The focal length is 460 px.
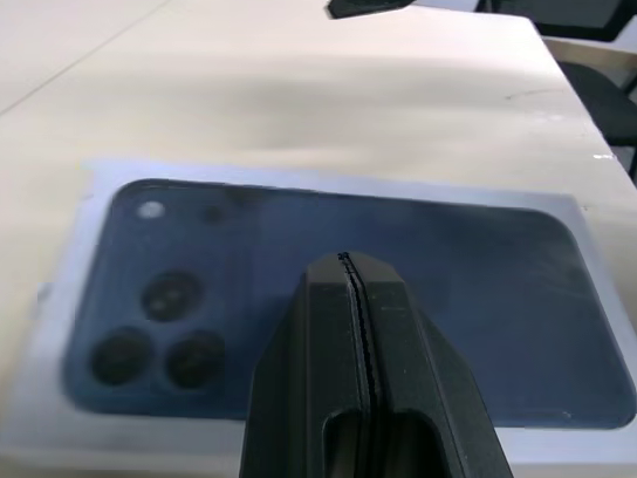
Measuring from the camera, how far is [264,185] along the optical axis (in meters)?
0.148

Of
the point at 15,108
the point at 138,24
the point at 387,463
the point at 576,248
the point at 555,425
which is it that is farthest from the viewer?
the point at 138,24

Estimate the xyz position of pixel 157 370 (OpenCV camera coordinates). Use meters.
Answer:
(-0.037, 0.030, 0.104)

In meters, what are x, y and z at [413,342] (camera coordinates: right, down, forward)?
(0.014, 0.015, 0.067)

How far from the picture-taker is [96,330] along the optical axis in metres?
0.115

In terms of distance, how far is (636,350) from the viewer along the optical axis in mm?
134

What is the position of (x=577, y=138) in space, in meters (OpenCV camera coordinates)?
(0.174, -0.067, 0.312)

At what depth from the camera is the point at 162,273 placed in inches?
4.69

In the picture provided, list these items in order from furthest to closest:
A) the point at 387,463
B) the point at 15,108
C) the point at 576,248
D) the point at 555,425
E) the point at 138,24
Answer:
the point at 138,24, the point at 15,108, the point at 576,248, the point at 555,425, the point at 387,463

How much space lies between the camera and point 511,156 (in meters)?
0.281

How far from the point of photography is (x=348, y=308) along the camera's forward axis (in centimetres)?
7.2

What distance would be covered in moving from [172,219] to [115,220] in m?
0.016

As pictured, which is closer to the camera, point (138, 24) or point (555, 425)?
point (555, 425)

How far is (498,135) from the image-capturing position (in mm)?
296

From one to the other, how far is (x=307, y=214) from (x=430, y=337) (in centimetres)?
7.8

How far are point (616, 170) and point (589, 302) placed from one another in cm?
19.6

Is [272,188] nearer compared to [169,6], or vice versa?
[272,188]

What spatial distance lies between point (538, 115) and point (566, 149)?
43 mm

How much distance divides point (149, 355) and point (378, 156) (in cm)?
18.1

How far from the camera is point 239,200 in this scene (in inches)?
5.52

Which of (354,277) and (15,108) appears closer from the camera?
(354,277)

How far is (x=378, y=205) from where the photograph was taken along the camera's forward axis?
0.150m

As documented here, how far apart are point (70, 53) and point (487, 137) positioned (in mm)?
294
